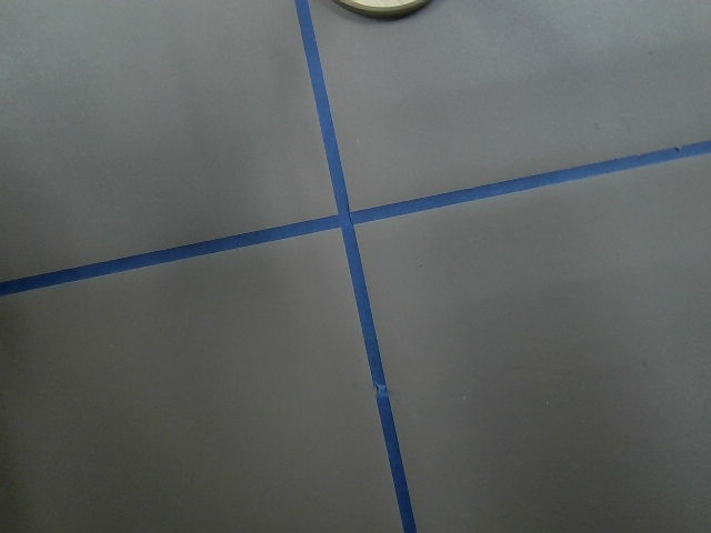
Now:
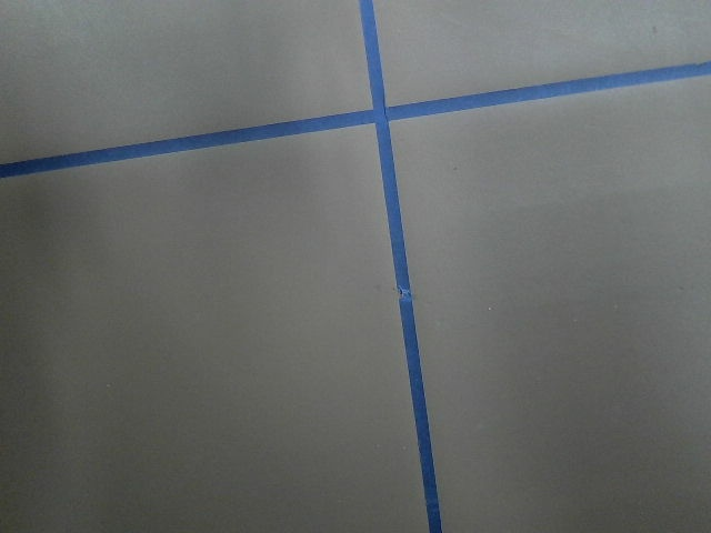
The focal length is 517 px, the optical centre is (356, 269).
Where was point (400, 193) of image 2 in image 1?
[369, 293]
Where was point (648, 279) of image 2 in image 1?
[612, 358]
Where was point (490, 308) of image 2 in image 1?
[464, 397]
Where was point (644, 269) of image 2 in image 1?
[608, 349]
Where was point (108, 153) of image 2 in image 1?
[78, 272]
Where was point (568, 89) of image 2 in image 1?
[521, 185]
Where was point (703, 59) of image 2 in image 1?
[644, 150]
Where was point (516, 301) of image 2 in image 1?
[488, 389]
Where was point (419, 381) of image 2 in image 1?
[401, 475]
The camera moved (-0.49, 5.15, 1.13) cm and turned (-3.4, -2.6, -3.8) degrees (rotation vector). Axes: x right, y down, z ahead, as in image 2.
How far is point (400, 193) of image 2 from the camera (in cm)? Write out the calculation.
In image 1: (369, 293)
Lens distortion: small
With the camera's turn undone = (369, 293) rotated by (3.4, 2.6, 3.8) degrees = (392, 264)
Parallax in y = 264 - 193 = 71 px
Pixels from centre = 264 - 269 = -5 px
Depth = (focal length * move down - pixels from centre * move ahead) / parallax = (517 * 5.15 - (-5) * 1.13) / 71 = (2662.55 - (-5.65)) / 71 = 2668.2 / 71 = 37.6 cm
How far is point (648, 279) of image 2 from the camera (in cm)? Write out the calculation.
In image 1: (612, 358)
Lens distortion: small
With the camera's turn undone = (612, 358) rotated by (3.4, 2.6, 3.8) degrees = (634, 346)
Parallax in y = 346 - 279 = 67 px
Pixels from centre = 346 - 269 = 77 px
Depth = (focal length * move down - pixels from centre * move ahead) / parallax = (517 * 5.15 - 77 * 1.13) / 67 = (2662.55 - 87.01) / 67 = 2575.54 / 67 = 38.4 cm
